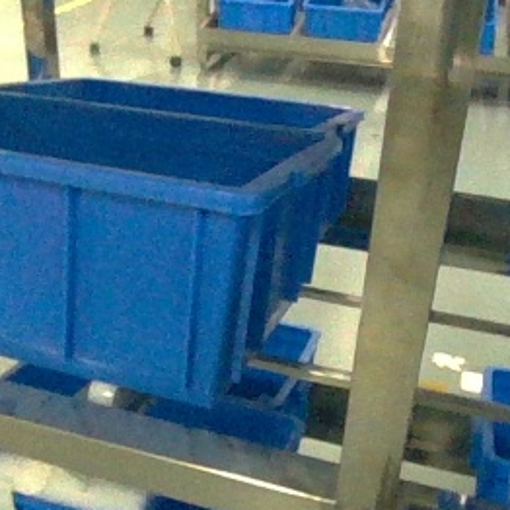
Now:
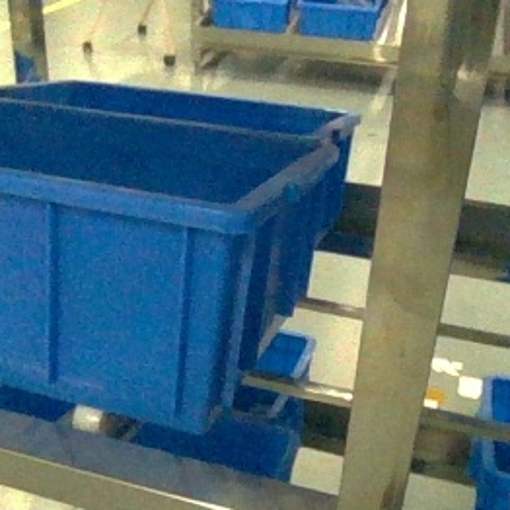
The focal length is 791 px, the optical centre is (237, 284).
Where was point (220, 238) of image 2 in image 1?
[229, 219]
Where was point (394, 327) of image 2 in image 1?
[392, 298]
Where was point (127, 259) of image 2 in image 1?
[141, 240]
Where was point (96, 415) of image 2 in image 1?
[110, 390]
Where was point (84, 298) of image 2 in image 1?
[100, 278]
